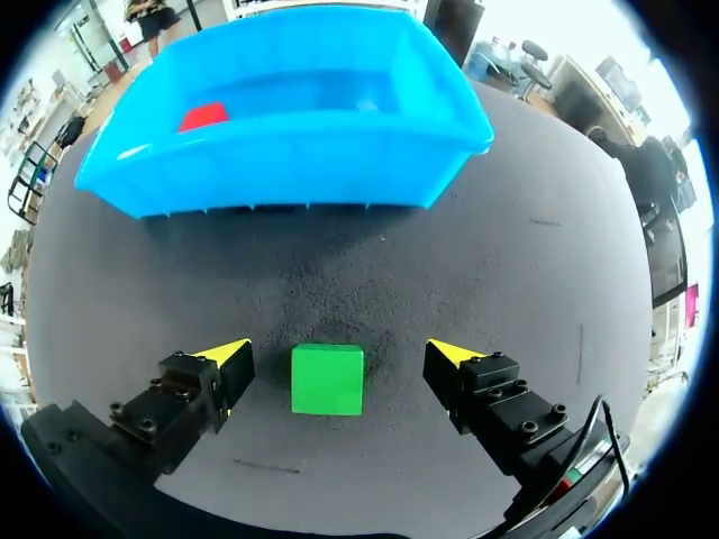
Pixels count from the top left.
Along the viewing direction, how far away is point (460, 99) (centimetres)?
about 8.0 centimetres
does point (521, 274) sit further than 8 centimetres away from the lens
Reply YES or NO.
YES
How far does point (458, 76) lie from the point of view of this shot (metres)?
about 0.083 metres
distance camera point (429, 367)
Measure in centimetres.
about 10.1 centimetres
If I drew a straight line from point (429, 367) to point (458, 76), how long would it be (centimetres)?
about 14.7 centimetres
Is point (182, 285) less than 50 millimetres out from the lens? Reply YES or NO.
NO
